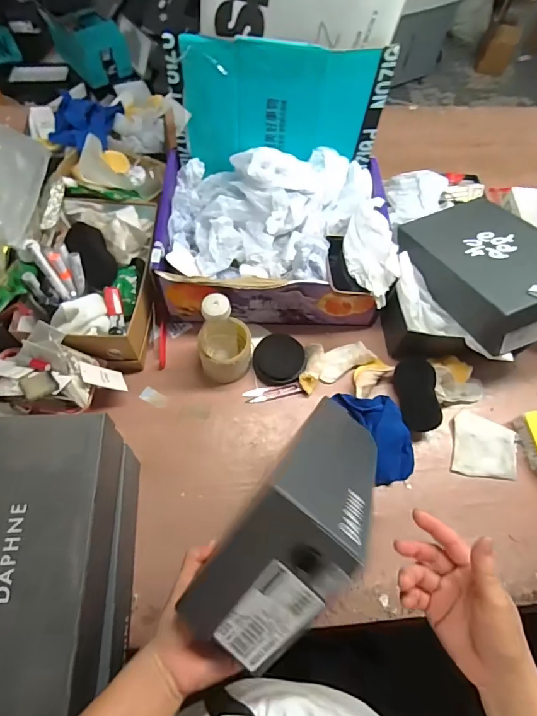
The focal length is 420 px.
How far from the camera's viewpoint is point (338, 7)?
1.925 feet

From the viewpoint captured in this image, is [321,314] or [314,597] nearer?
[314,597]

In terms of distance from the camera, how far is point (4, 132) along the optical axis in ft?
2.305

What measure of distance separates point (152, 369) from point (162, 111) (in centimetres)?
60.4

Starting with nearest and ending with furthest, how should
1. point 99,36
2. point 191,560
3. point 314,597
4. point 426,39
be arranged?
point 314,597
point 191,560
point 99,36
point 426,39

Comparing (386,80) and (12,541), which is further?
(386,80)

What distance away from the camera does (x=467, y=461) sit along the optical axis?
688 millimetres

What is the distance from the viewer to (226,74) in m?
0.666

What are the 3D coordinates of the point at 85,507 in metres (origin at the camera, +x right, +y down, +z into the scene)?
(-0.199, 0.162, 0.454)

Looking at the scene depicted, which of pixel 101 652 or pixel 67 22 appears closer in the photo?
pixel 101 652

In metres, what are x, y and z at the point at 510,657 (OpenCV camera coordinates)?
(0.197, 0.244, 0.340)

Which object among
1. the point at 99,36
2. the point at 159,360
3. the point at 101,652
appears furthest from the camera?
the point at 99,36

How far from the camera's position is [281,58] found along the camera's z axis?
2.110 ft

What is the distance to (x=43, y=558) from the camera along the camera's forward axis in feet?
1.417

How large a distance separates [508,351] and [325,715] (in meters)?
0.536

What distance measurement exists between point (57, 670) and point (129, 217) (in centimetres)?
65.0

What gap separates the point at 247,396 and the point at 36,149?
0.563 meters

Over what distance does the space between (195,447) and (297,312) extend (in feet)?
0.973

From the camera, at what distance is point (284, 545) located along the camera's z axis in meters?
0.341

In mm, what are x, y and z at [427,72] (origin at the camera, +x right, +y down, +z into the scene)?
(869, -1561, 2275)

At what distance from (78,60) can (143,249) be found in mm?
1743

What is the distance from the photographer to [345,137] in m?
0.751

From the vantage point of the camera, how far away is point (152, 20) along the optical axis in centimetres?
199.0
